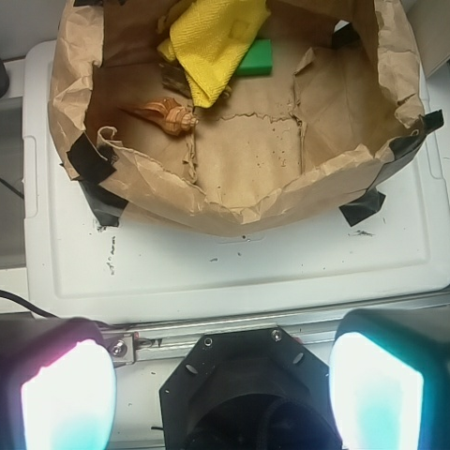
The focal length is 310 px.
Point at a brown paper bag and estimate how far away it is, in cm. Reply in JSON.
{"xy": [304, 138], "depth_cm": 29.6}
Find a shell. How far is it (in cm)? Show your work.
Location: (164, 112)
Opposite edges: (155, 123), (169, 96)
Size in pixels = sqrt((169 - 155)^2 + (123 - 96)^2) = 30 px
Physical size ≈ 2.7 cm
Distance from the camera = focal length * physical size / size in pixels = 310 * 2.7 / 30 = 27.9 cm
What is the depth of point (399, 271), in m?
0.284
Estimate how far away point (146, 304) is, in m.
0.288
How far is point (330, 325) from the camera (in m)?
0.281
